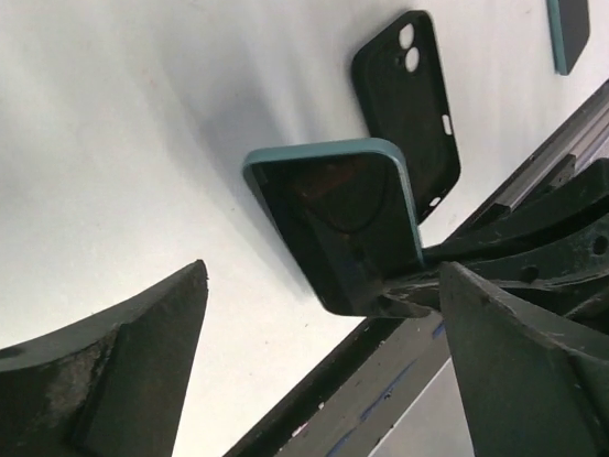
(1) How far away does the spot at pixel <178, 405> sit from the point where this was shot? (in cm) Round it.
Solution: 13
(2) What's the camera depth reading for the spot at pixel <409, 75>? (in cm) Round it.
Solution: 29
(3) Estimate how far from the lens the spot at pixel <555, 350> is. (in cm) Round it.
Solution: 7
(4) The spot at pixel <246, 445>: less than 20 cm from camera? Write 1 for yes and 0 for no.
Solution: 0
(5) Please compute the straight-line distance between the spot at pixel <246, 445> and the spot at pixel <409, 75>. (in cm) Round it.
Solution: 29
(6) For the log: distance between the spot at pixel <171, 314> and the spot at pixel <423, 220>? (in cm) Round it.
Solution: 28
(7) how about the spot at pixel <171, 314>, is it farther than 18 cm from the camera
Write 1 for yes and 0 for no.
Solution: 0
